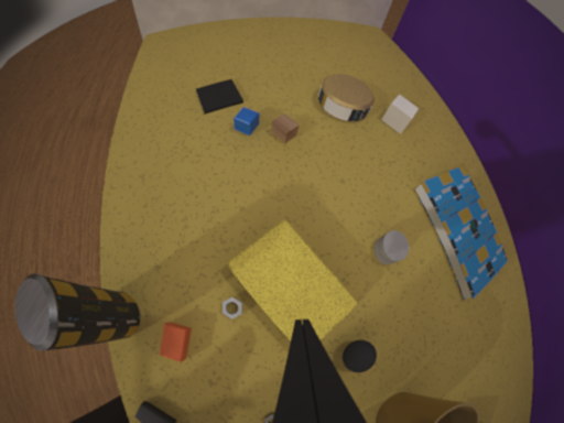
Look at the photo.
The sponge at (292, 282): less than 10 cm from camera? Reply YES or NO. NO.
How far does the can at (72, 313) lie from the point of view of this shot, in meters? The camera is 0.105 m from the can at (72, 313).
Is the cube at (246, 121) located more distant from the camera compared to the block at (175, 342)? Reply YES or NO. YES.
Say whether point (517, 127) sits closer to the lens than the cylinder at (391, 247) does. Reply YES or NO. NO.
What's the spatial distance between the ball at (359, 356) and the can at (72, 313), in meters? I'd say 0.239 m.
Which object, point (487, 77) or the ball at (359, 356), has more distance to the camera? Point (487, 77), it's more distant.
